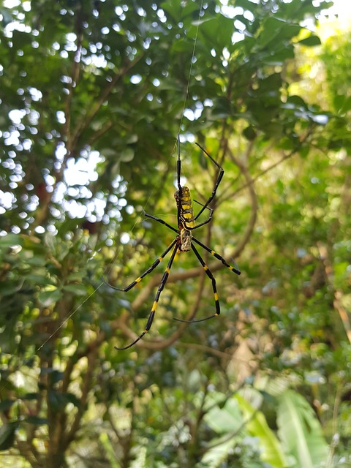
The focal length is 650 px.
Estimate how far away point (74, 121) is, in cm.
31.7
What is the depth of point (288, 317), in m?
0.375
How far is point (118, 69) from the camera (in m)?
0.305
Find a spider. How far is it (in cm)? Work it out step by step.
Pixel: (181, 243)
Edges: (131, 346), (208, 153)
Span in the image = √((208 - 131)² + (346 - 153)²) = 208 px
Actual span ≈ 8.7 cm
Depth = focal length · actual span / span in the image = 650 · 8.7 / 208 = 27.2 cm
